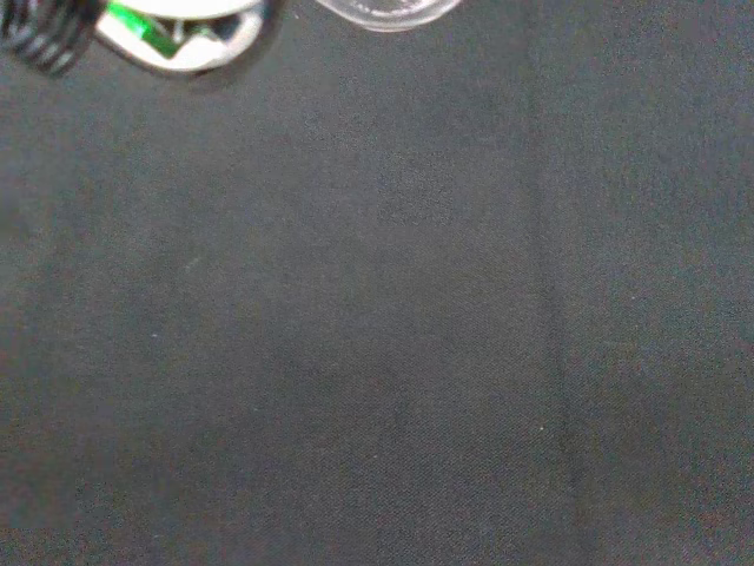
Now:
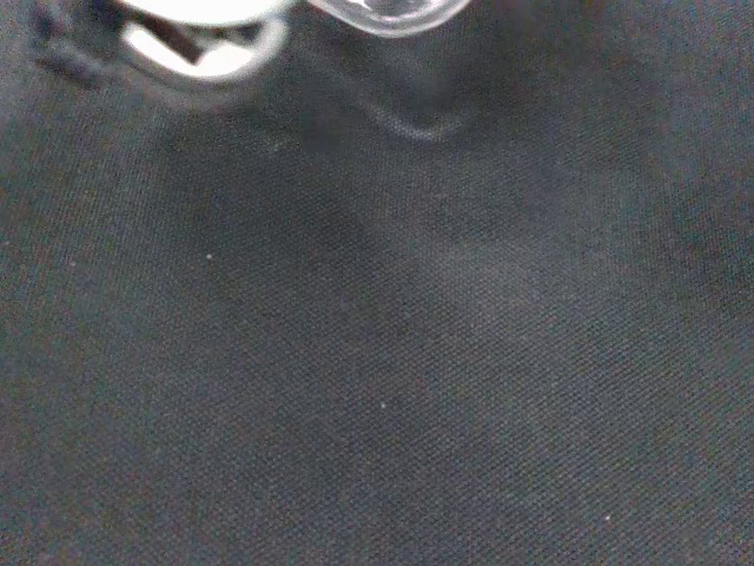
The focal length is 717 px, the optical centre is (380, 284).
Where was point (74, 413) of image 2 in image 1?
[92, 429]
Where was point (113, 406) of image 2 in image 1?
[112, 423]
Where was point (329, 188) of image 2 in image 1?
[226, 286]
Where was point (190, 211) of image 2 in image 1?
[145, 308]
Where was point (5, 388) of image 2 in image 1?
[52, 419]
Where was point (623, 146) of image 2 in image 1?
[399, 245]
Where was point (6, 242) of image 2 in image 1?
[42, 336]
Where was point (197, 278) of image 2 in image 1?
[152, 348]
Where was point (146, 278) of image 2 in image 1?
[124, 350]
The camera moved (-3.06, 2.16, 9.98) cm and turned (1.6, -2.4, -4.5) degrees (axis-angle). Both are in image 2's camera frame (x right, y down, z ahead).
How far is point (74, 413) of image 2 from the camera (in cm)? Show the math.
Same point in image 1: (92, 429)
Lens distortion: small
Corrected for the turn = (92, 429) rotated by (-1.6, 2.4, 4.5) degrees = (114, 426)
Parallax in x = 114 - 74 = 40 px
Pixels from centre = 114 - 380 = -266 px
Depth = (focal length * move right - pixels from centre * move ahead) / parallax = (717 * (-3.06) - (-266) * 9.98) / 40 = (-2194.02 - (-2654.68)) / 40 = 460.66 / 40 = 11.5 cm
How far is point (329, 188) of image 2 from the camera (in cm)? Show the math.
Same point in image 1: (226, 286)
Lens distortion: small
Corrected for the turn = (226, 286) rotated by (-1.6, 2.4, 4.5) degrees = (257, 295)
Parallax in y = 295 - 188 = 107 px
Pixels from centre = 295 - 284 = 11 px
Depth = (focal length * move down - pixels from centre * move ahead) / parallax = (717 * 2.16 - 11 * 9.98) / 107 = (1548.72 - 109.78) / 107 = 1438.94 / 107 = 13.4 cm
